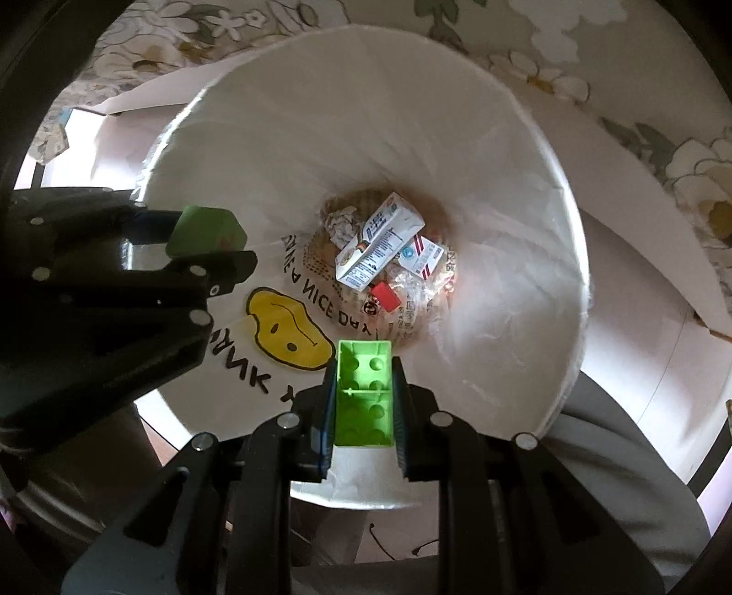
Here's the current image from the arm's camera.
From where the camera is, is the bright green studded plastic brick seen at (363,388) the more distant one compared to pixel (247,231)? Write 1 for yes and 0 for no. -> 0
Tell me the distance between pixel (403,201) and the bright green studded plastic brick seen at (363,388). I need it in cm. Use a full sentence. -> Going straight from pixel (403,201) to the bright green studded plastic brick seen at (363,388) covers 24.5 centimeters.
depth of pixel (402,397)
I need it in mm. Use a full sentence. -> Measured from the camera, pixel (402,397) is 90 millimeters away.
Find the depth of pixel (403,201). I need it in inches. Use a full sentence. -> In this image, the depth of pixel (403,201) is roughly 11.8 inches.
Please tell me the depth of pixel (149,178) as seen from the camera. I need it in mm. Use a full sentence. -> The depth of pixel (149,178) is 120 millimeters.
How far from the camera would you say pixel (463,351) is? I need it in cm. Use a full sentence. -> Pixel (463,351) appears at a camera distance of 21.0 centimeters.
